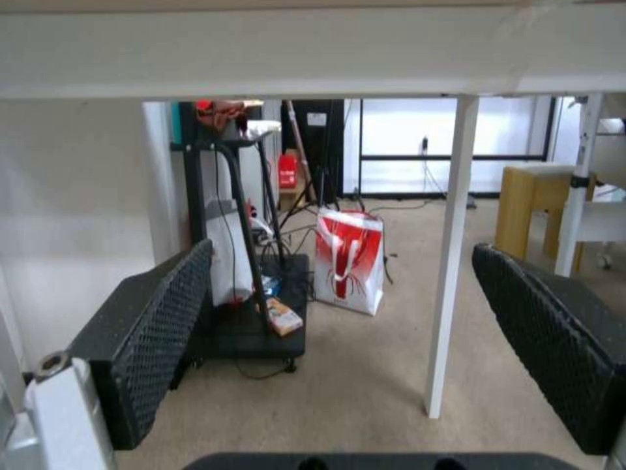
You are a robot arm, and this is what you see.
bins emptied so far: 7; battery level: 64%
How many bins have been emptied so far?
7 bins have been emptied so far.
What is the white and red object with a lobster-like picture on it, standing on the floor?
A shopping bag
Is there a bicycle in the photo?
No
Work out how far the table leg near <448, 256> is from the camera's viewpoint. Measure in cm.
77.3
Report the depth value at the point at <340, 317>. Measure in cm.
134.7
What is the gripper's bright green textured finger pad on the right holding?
The finger pad is black, not green, and it isn't holding anything.
